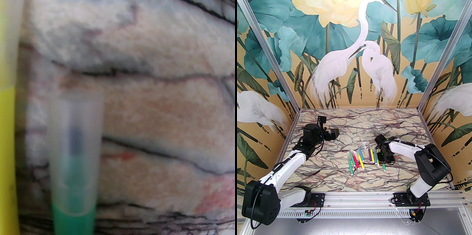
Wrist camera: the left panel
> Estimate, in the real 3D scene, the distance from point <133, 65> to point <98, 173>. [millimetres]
Roughly 35 mm.
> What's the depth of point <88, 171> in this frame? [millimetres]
Roughly 60 mm.
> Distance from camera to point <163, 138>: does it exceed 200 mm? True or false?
False.
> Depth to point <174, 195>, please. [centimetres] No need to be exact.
Roughly 8 cm.
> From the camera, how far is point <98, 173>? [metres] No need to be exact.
Roughly 0.06 m.
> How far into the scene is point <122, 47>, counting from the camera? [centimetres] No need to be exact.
Roughly 6 cm.
